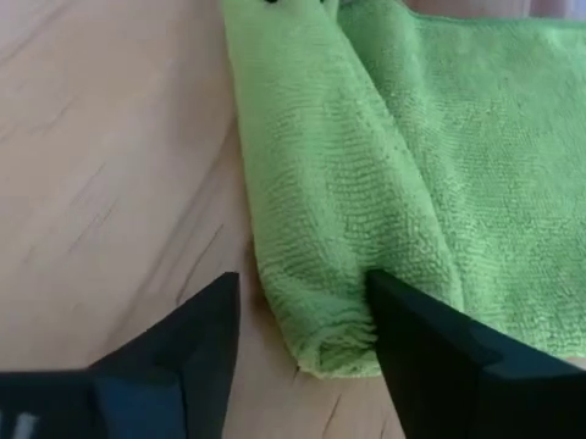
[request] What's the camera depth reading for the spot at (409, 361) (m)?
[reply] 0.081
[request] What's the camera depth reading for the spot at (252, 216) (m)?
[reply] 0.122
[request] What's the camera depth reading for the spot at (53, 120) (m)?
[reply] 0.115
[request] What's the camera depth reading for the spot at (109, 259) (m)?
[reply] 0.103
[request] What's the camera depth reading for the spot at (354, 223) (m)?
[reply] 0.118
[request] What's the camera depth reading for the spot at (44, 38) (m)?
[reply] 0.125
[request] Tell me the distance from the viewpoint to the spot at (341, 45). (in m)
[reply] 0.143
